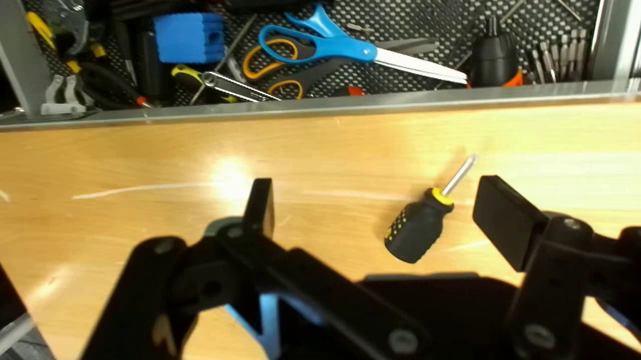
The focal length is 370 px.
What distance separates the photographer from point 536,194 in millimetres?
287

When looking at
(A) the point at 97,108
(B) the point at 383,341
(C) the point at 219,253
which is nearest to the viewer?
(B) the point at 383,341

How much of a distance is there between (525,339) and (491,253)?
0.268 metres

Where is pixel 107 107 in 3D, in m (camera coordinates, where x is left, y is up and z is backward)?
(0.253, 0.088, -0.435)

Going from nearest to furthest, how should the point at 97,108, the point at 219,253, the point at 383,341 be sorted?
the point at 383,341 → the point at 219,253 → the point at 97,108

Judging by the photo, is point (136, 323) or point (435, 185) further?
point (435, 185)

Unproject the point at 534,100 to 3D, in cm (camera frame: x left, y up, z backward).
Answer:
(-15.2, 5.8, -26.3)

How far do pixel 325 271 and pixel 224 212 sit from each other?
28.5cm

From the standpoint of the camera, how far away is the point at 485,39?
1.096ft

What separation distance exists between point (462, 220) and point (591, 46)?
0.195 meters

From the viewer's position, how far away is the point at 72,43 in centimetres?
43.3

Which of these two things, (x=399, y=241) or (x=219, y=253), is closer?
(x=219, y=253)

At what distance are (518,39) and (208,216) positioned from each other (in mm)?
342

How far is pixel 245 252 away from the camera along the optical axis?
0.327 feet

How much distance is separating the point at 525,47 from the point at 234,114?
10.99 inches

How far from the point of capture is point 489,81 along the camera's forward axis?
1.095 feet

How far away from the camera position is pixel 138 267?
9.6 centimetres

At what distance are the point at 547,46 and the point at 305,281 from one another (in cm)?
36.5

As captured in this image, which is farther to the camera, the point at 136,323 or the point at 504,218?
the point at 504,218

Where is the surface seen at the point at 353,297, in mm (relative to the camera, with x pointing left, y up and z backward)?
(-7, -25, -78)

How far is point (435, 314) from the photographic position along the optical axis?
83 millimetres

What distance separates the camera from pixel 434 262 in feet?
1.077

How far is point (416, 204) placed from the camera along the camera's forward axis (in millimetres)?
297
